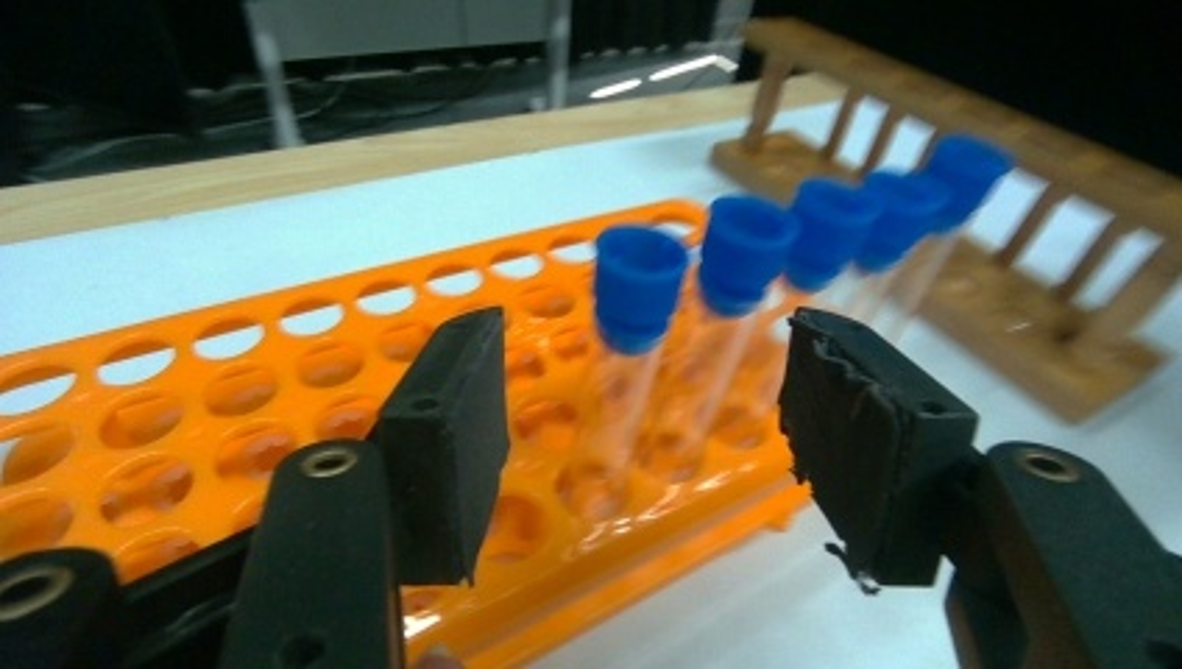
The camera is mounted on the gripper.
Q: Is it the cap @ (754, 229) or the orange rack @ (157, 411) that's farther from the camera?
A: orange rack
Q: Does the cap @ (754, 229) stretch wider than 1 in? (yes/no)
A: No
